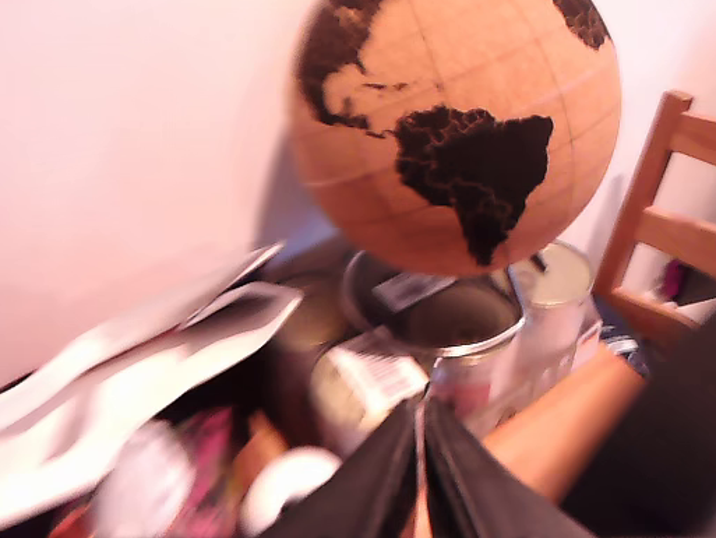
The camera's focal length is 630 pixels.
the cork globe at pixel (455, 97)/the point at (651, 215) farther from lens - The point at (651, 215).
the point at (549, 119) range from camera - 404 millimetres.
the point at (362, 116) distance to camera - 422 millimetres.
camera-to-point at (345, 169) distance - 444 millimetres.
